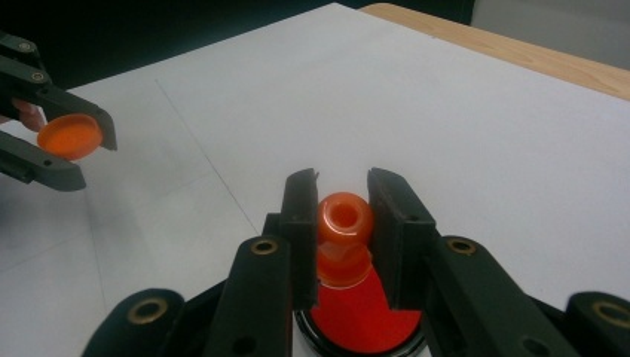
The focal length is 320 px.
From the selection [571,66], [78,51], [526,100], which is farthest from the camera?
[78,51]

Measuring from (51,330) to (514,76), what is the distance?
1.287 feet

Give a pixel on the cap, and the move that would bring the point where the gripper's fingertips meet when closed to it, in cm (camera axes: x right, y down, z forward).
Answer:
(70, 136), offset (-13.1, -3.0, 4.7)

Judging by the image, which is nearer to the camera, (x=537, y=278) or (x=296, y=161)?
(x=537, y=278)

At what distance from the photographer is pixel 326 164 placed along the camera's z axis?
240 millimetres

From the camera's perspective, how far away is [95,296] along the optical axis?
0.182 m

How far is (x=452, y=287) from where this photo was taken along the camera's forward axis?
0.061 metres

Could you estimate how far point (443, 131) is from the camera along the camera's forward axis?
252 mm

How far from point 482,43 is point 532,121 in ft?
0.597

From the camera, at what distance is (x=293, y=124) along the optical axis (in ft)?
0.921

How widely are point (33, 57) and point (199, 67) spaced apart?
208 mm

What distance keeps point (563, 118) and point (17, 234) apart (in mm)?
409

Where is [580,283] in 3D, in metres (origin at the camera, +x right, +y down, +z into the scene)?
(0.131, 0.051, 0.157)

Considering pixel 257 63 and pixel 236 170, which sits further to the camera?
pixel 257 63

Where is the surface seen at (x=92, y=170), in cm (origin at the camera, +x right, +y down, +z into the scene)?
(-18.2, -0.7, 26.3)

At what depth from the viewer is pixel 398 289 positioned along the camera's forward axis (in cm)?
7.7

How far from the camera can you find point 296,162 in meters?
0.245

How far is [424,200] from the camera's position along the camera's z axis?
0.205 m
